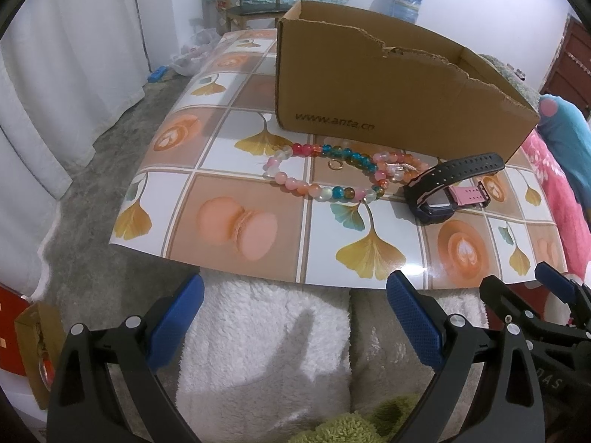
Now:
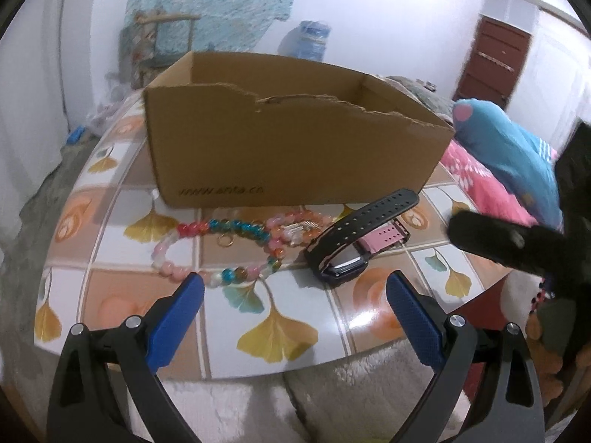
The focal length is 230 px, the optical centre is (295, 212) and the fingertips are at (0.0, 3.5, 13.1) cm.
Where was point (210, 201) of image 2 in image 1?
[323, 129]
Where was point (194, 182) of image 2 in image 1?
[312, 110]
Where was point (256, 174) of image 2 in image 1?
[372, 111]
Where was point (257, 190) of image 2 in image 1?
[368, 127]
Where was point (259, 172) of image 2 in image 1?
[375, 110]
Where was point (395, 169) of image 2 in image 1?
[487, 136]
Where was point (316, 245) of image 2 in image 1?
[418, 181]
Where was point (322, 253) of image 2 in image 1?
[421, 190]
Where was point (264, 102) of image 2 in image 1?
[389, 50]
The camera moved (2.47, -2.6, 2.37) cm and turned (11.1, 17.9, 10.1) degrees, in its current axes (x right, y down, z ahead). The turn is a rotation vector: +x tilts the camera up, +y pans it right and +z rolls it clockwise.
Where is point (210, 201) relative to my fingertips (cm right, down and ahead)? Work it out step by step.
Same point in image 1: (323, 129)
Lens distortion: too large to triangulate
Depth ≈ 19.0 cm
Right of the camera ≈ -7.4 cm
Down from the camera ≈ -0.9 cm
From the fingertips = (right, down, depth) - fingertips = (-7.4, -0.9, 19.0) - (0.0, 3.5, 13.1) = (-7.4, -4.4, 5.9) cm
Between the fingers? no
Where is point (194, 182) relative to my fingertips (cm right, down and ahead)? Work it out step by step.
Same point in image 1: (312, 110)
Lens distortion: too large to triangulate
Depth ≈ 17.1 cm
Right of the camera ≈ -8.1 cm
Down from the camera ≈ -2.4 cm
From the fingertips = (right, down, depth) - fingertips = (-8.1, -2.4, 17.1) - (0.0, 3.5, 13.1) = (-8.1, -5.9, 4.0) cm
Between the fingers? no
